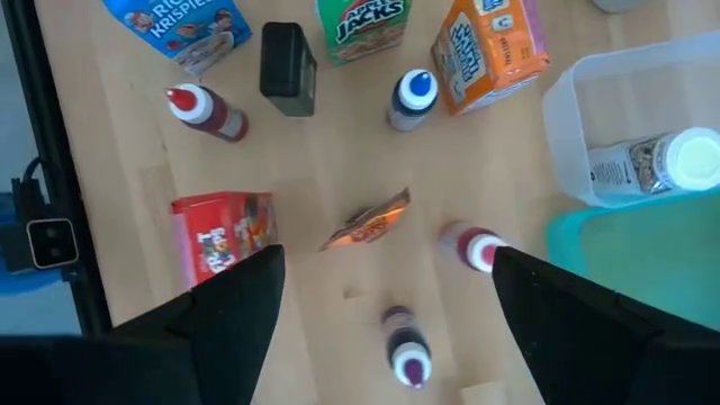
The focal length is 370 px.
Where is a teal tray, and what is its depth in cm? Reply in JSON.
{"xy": [641, 249], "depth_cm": 36.5}
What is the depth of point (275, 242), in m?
0.347
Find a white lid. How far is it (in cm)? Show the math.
Location: (419, 82)
Edge pixels: (398, 89), (438, 89)
Size in pixels = 438 − 398 = 40 px
Physical size ≈ 2.9 cm
Depth = focal length × physical size / size in pixels = 370 × 2.9 / 40 = 26.8 cm
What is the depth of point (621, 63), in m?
0.331
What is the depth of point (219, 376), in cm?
6.7
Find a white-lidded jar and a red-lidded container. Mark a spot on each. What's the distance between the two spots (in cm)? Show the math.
White-lidded jar: at (668, 162), depth ≈ 25.5 cm
Red-lidded container: at (470, 242), depth ≈ 28.0 cm
Difference across the image ≈ 14.5 cm
Depth difference = 28.0 − 25.5 = 2.5 cm
Straight-line distance = √(difference across the image² + depth difference²) = √(14.5² + 2.5²) = 14.7 cm
